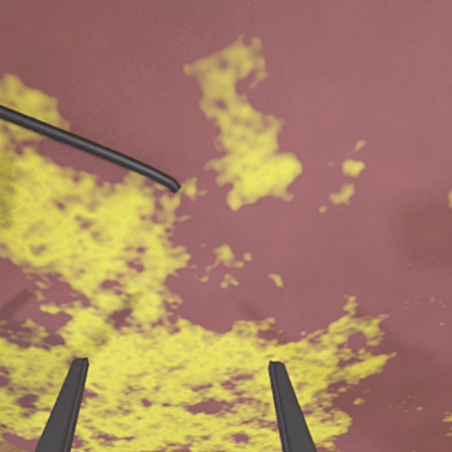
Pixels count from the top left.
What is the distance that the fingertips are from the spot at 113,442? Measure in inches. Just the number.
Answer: 12.5
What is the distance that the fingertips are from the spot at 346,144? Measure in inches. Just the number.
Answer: 5.4
